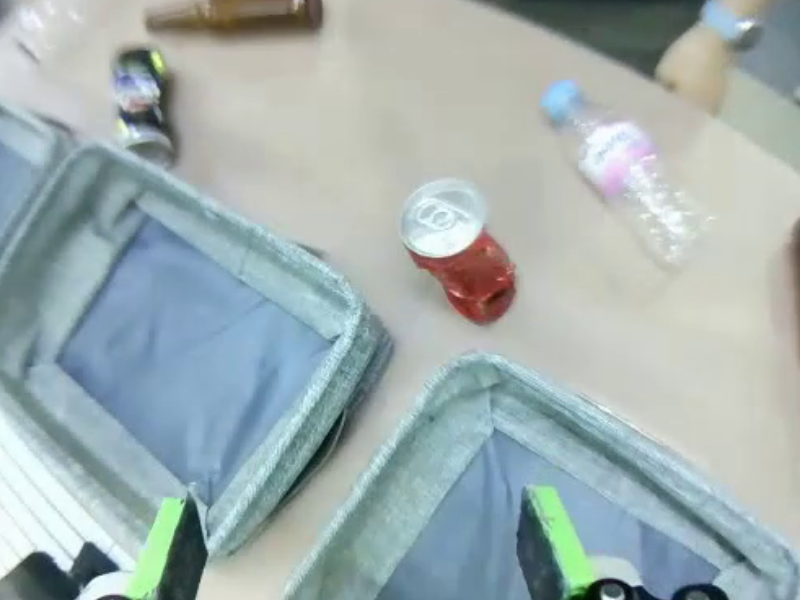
<question>29 millimetres: is the red can at (447, 238) wider than that? Write 1 for yes and 0 for no.</question>
<answer>1</answer>
<question>I'm trying to tell which is farther from the camera, the red can at (447, 238) or the dark can at (142, 80).</question>
<answer>the dark can</answer>
